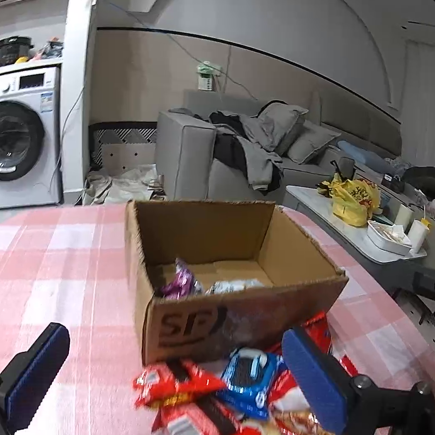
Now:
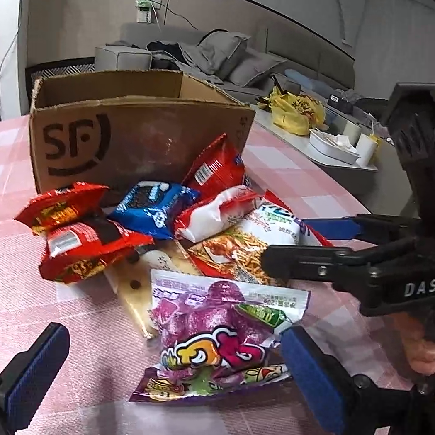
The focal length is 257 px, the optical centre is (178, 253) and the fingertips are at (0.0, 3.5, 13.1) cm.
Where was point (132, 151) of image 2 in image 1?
[238, 328]
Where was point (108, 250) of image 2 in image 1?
out of view
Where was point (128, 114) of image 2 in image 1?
[244, 304]
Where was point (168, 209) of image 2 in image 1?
[268, 389]
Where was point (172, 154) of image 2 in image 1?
[272, 326]
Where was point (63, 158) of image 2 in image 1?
[176, 335]
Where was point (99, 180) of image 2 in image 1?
[204, 350]
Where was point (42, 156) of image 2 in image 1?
[155, 334]
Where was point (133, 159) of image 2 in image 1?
[237, 333]
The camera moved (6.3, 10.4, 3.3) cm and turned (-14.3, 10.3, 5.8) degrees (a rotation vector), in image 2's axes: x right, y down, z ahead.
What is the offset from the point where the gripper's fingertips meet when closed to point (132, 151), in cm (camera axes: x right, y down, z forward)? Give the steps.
Same point in image 1: (238, 328)
Lens distortion: too large to triangulate
Estimated depth ≈ 22.4 cm
Right of the camera ≈ -4.4 cm
Down from the camera ≈ -9.4 cm
Offset = (right, down, depth) − fingertips = (-4.4, -9.4, 22.4) − (0.0, 3.5, 13.1) = (-4.4, -12.9, 9.3) cm
Would the fingertips close on that exact spot? no
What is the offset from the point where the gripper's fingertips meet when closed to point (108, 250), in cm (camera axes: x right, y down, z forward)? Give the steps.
Same point in image 1: out of view, so can't triangulate
Estimated depth ≈ 15.8 cm
Right of the camera ≈ -4.5 cm
Down from the camera ≈ -0.2 cm
Offset = (right, down, depth) − fingertips = (-4.5, -0.2, 15.8) − (0.0, 3.5, 13.1) = (-4.5, -3.7, 2.7) cm
Would the fingertips close on that exact spot? no
